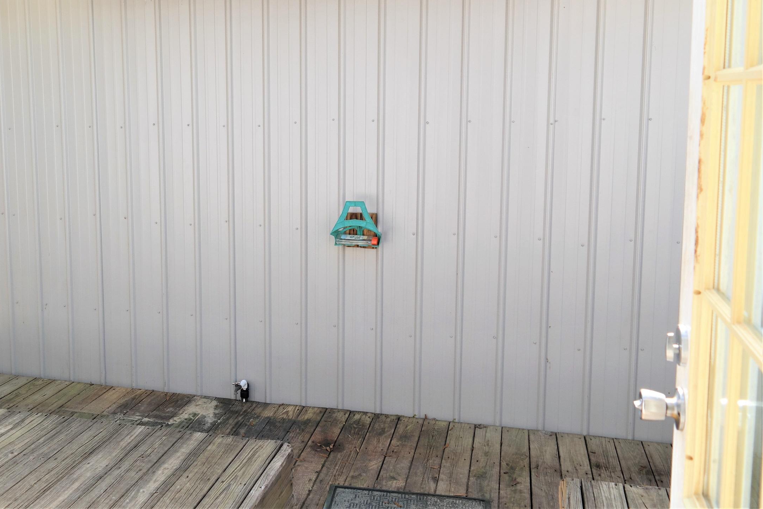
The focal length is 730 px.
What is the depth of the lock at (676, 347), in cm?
111.5
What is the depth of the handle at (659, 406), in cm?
113.3
